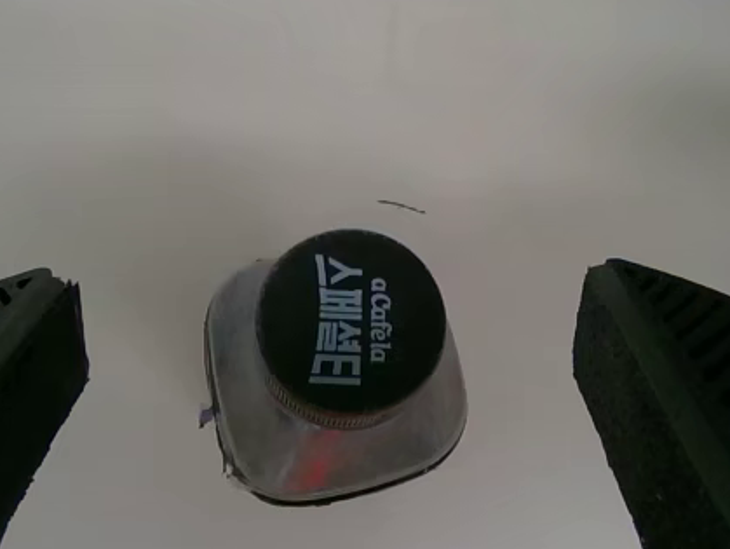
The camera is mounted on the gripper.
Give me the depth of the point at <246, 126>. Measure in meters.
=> The depth is 0.327 m.
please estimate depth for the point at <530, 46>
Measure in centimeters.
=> Around 35.9 cm.
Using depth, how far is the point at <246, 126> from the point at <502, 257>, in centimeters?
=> Somewhere around 13.8 cm.
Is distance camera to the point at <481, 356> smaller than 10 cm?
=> no
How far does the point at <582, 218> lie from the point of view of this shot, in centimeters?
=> Depth: 33.2 cm.
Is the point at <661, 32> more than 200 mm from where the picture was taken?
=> yes
